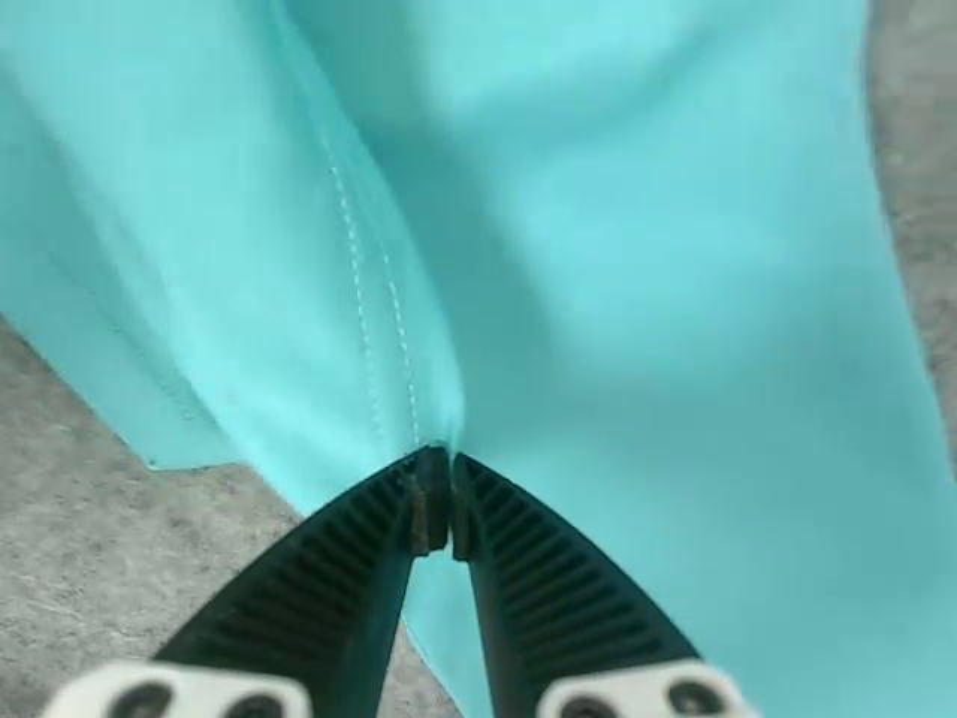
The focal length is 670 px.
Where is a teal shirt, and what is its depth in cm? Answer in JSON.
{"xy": [643, 241], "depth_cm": 14.5}
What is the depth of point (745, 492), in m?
0.165
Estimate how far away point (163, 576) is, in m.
0.202
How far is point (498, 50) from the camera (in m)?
0.131
